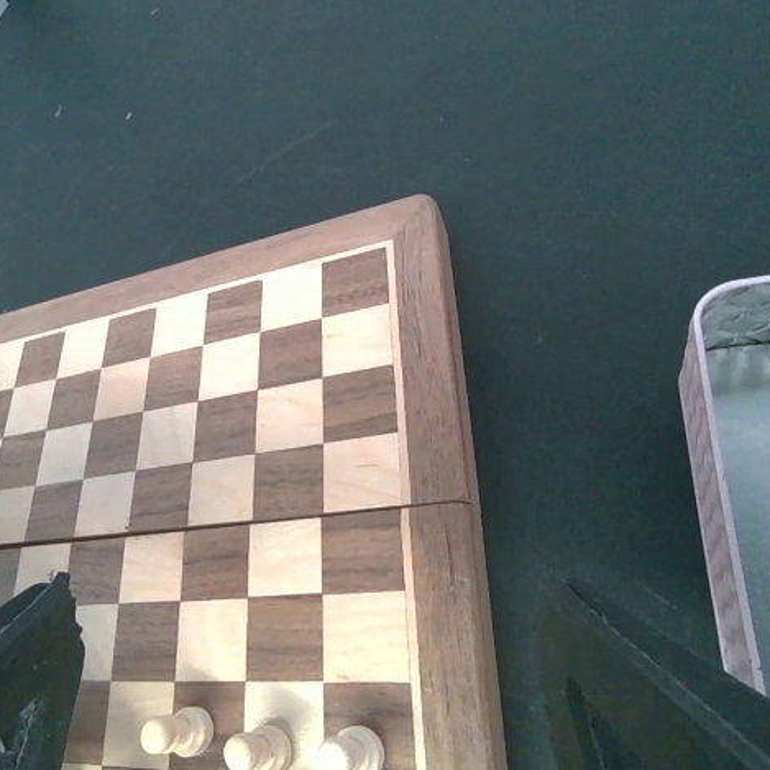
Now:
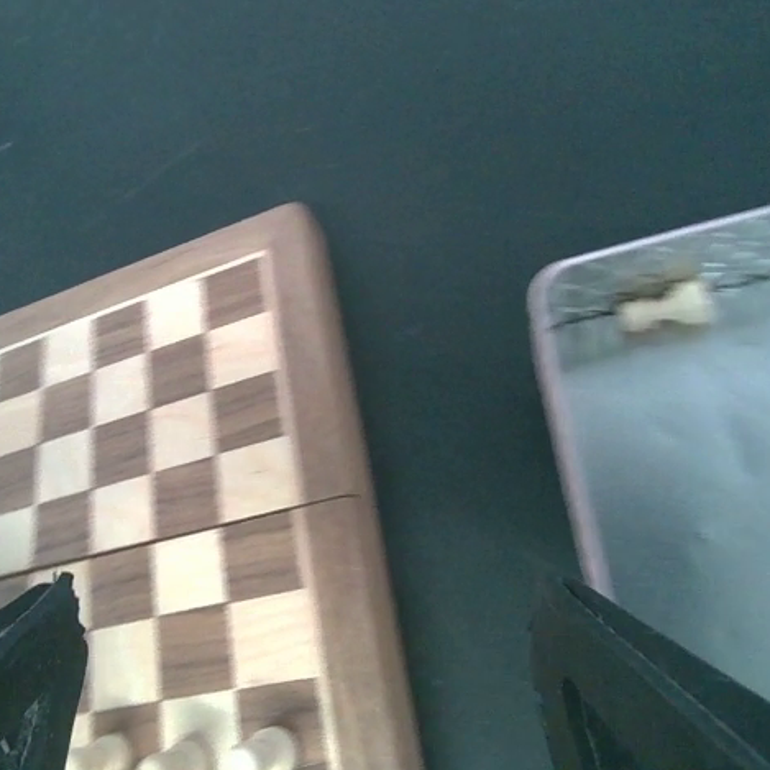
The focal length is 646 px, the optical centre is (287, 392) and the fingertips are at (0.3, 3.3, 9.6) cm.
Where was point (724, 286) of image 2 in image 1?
out of view
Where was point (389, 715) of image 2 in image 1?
[485, 733]
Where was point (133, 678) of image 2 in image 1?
[220, 655]
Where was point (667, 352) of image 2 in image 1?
out of view
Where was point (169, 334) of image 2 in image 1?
[284, 316]
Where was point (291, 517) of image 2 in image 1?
[396, 516]
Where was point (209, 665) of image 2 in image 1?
[298, 654]
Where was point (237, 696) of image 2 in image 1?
[324, 689]
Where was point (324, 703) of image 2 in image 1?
[416, 710]
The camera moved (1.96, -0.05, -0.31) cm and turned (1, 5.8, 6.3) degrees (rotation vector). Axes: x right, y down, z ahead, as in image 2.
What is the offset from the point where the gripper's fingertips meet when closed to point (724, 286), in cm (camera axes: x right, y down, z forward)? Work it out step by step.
Match in image 1: out of view, so can't triangulate
Estimated depth ~ 22.6 cm
Right of the camera ~ 15.6 cm
Down from the camera ~ -3.8 cm
From the fingertips = (right, down, depth) - fingertips = (15.6, -3.8, 22.6) - (0.3, 3.3, 9.6) = (15.3, -7.1, 13.0) cm
Would the fingertips close on that exact spot? no
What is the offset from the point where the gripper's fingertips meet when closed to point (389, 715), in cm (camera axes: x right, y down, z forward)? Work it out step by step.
Match in image 1: (485, 733)
Lens distortion: small
Without the rotation = (485, 733) rotated by (-1, -5.8, -6.3) degrees = (453, 718)
Disparity in x = 453 - 389 = 64 px
Pixels from centre = 453 - 287 = 166 px
Depth = (focal length * move right - pixels from centre * move ahead) / disparity = (646 * 1.96 - 166 * (-0.31)) / 64 = (1266.16 - (-51.46)) / 64 = 1317.62 / 64 = 20.6 cm
Right of the camera = (x - centre x) * depth / focal length = (389 - 287) * 20.6 / 646 = 3.3 cm
Down from the camera = (y - centre y) * depth / focal length = (715 - 392) * 20.6 / 646 = 10.3 cm
From the fingertips = (right, down, depth) - fingertips = (3.3, 10.3, 20.6) - (0.3, 3.3, 9.6) = (3.0, 7.0, 11.0) cm
Would the fingertips close on that exact spot? no
